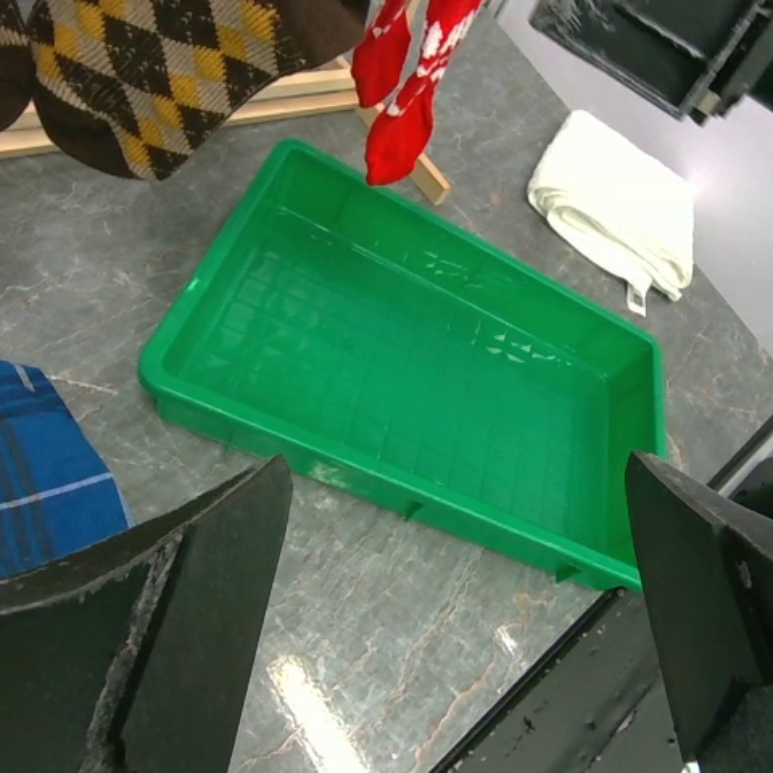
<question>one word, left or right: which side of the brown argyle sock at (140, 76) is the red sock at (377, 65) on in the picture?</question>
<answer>right</answer>
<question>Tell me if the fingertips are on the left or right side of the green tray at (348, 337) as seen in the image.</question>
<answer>right</answer>
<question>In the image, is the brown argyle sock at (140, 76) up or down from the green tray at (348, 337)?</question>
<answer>up</answer>
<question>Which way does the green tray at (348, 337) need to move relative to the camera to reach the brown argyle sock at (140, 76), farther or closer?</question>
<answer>closer</answer>
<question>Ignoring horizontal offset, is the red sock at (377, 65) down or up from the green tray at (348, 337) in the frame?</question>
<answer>up</answer>
